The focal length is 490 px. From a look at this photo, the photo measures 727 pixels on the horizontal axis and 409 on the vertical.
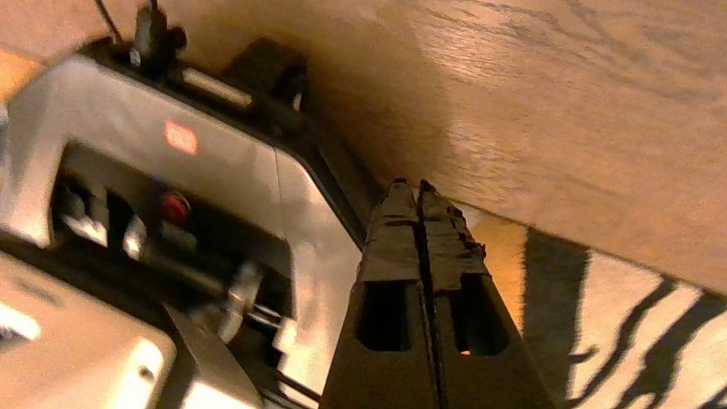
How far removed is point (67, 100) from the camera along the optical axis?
0.480 meters

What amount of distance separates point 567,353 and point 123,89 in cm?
68.9

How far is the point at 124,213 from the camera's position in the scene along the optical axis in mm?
574

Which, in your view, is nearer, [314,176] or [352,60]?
[314,176]

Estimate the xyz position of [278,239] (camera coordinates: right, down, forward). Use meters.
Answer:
(-0.085, 0.036, 0.487)

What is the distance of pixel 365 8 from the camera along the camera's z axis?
59.0 cm

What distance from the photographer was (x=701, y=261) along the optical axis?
60.5 cm

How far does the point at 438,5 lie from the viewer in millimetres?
561

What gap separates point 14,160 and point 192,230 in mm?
221

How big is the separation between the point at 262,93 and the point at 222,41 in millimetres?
215

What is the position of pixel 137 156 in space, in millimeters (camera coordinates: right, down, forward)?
(-224, -47, 487)

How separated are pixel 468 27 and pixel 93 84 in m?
0.394

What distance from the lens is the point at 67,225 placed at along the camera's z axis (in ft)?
1.959

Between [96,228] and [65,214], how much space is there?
1.58 inches

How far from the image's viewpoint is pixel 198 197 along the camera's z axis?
0.491m

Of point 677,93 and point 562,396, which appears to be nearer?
point 677,93

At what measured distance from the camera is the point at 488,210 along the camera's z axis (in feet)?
2.176

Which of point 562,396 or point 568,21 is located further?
point 562,396

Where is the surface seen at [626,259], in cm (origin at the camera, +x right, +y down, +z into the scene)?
(34.7, 7.4, 63.5)

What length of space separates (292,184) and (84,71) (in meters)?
0.220

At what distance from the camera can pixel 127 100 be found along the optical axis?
0.456 m
